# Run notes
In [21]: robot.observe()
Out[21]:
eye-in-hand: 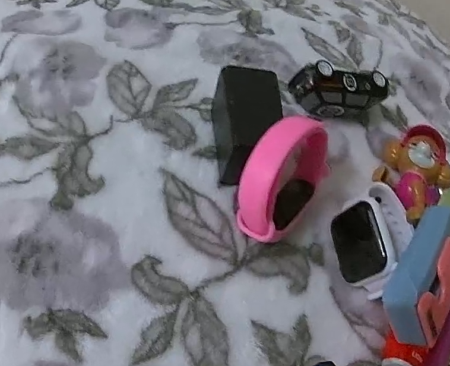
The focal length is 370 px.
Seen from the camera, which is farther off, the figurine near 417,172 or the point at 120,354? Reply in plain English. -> The figurine near 417,172, by depth.
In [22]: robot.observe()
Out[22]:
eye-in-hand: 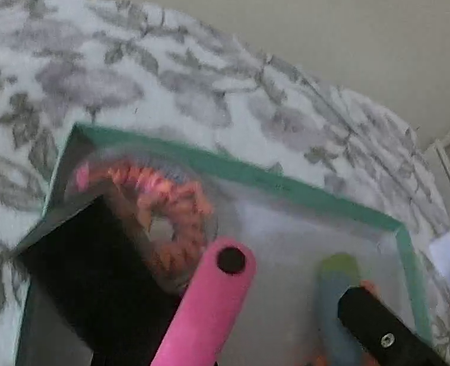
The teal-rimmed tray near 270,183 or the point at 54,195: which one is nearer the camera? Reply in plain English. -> Looks like the point at 54,195.
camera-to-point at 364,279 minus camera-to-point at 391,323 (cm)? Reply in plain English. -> The gap is 10.1 centimetres.
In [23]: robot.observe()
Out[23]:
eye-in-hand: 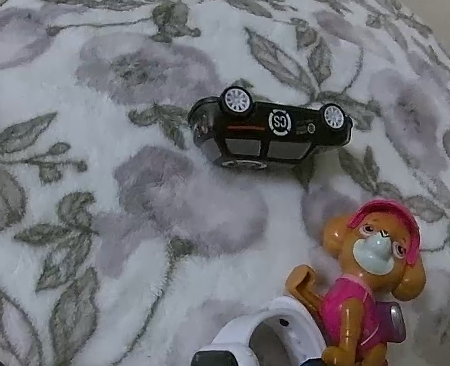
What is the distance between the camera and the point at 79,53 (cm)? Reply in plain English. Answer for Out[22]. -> Maybe 24.2 centimetres.
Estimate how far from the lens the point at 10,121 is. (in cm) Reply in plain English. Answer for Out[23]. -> Close to 14.5 centimetres.
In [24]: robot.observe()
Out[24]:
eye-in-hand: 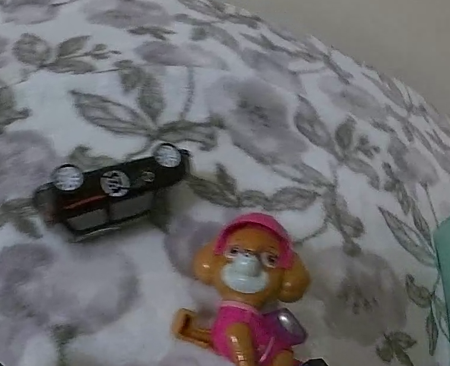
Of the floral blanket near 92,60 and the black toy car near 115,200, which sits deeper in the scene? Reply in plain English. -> It's the floral blanket.
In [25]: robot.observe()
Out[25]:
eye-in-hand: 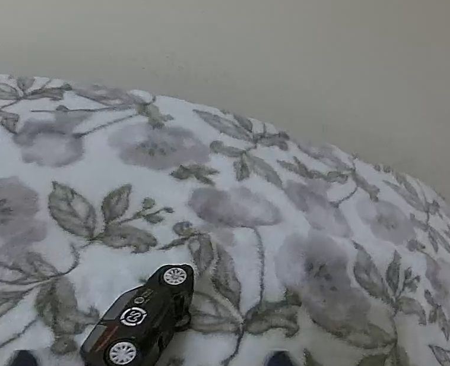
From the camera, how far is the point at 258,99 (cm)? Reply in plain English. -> I'd estimate 37.6 centimetres.
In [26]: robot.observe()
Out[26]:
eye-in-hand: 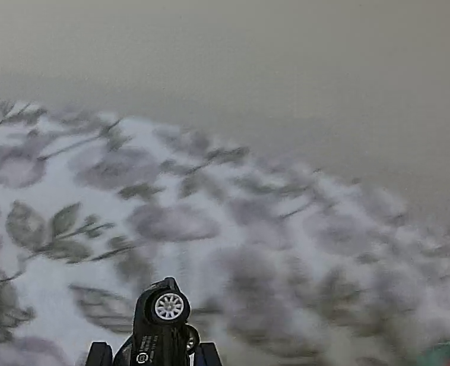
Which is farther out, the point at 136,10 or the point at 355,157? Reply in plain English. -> The point at 355,157, I'd say.
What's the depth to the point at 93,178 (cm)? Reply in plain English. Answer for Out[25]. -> Looks like 22.9 centimetres.
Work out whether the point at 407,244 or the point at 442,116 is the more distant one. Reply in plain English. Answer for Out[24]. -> Farther: the point at 442,116
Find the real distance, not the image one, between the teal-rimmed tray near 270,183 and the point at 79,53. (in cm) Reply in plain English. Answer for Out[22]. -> About 16.4 centimetres apart.
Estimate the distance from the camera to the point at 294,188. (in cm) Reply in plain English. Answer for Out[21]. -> 19.1 centimetres, roughly.
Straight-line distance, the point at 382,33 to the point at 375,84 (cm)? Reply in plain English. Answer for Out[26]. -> approx 6.0 centimetres
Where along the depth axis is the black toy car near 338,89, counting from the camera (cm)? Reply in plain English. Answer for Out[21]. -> The black toy car near 338,89 sits about 21.9 centimetres away.
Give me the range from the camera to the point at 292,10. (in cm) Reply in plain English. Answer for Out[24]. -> It's roughly 37.8 centimetres from the lens.
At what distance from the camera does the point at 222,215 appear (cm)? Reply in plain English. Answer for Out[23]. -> It's about 15.0 centimetres away.
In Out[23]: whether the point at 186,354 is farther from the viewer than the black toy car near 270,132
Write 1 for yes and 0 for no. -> 0
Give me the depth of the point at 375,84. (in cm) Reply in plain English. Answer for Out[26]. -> The point at 375,84 sits about 37.8 centimetres away.
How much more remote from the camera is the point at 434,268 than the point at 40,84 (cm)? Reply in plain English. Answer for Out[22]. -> It's 9.2 centimetres farther away.
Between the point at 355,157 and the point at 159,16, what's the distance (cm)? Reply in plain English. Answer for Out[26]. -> That's roughly 27.0 centimetres.
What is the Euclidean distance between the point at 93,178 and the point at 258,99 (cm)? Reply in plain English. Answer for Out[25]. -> That's roughly 20.9 centimetres.
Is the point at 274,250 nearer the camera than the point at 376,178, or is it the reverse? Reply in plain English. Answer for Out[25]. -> The point at 274,250 is closer.
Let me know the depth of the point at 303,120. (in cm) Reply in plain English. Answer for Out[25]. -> Estimated at 39.1 centimetres.
